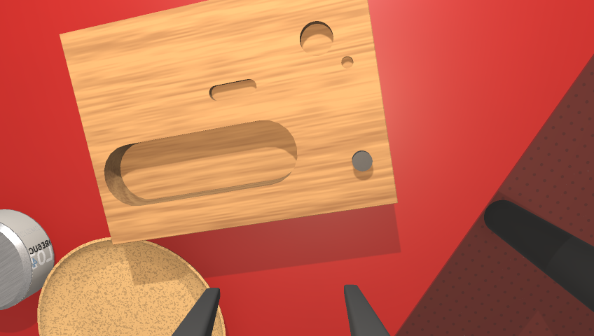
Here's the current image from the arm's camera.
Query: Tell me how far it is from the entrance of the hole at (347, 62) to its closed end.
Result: ~4 mm
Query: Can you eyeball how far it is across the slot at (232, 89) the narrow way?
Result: ~10 mm
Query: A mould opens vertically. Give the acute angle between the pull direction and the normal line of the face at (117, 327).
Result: ~0°
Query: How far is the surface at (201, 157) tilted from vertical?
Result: ~90°
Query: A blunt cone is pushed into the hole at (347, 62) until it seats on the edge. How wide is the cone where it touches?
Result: ~8 mm
